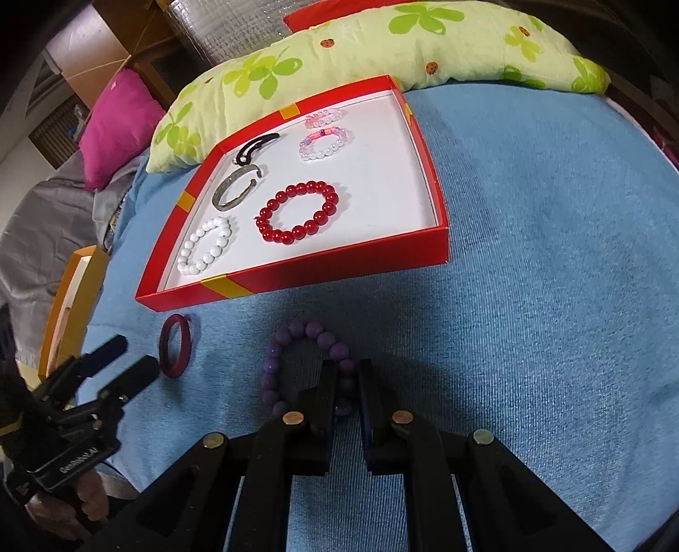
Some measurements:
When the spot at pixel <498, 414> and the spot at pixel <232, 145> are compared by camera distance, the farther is the spot at pixel <232, 145>.
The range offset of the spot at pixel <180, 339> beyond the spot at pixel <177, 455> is 0.045 meters.
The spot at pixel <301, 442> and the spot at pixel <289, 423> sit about 0.007 meters from each other.
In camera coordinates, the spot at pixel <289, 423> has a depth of 0.074 meters.
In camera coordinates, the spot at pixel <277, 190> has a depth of 0.214 meters.
